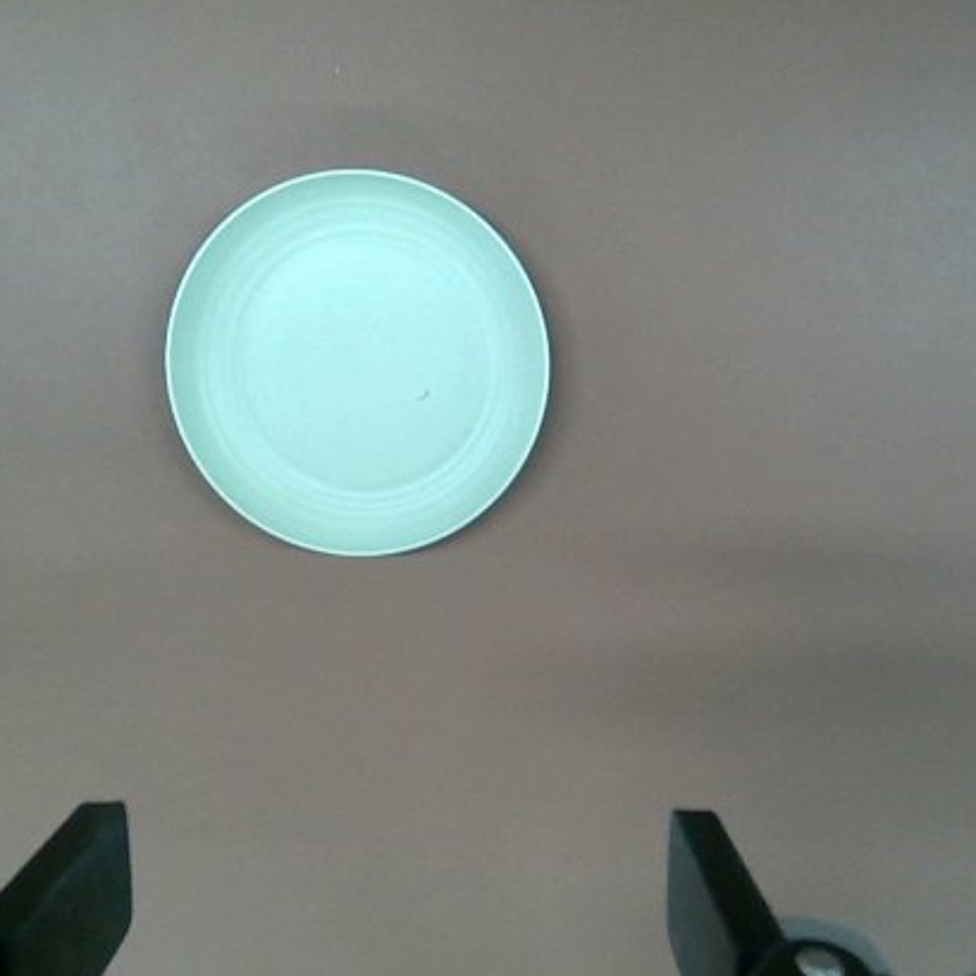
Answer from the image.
The plate — how wide is it in reality? Report lengths in cm.
=> Approx. 22.7 cm.
Could you estimate how far the plate is from the camera? Report lengths in cm.
=> Approx. 56.1 cm.
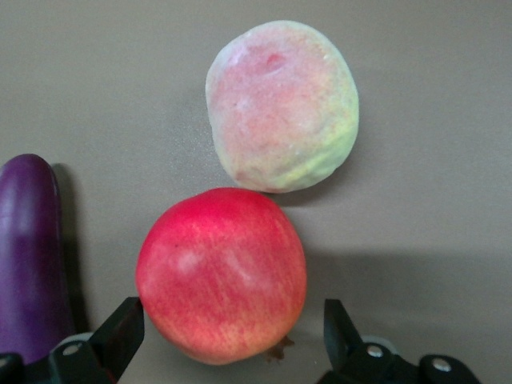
The peach — how wide is it in reality? Report lengths in cm.
=> Approx. 6.6 cm.
Could you estimate how far the red fruit at (221,271) is from the camera? Report lengths in cm.
=> Approx. 11.9 cm.
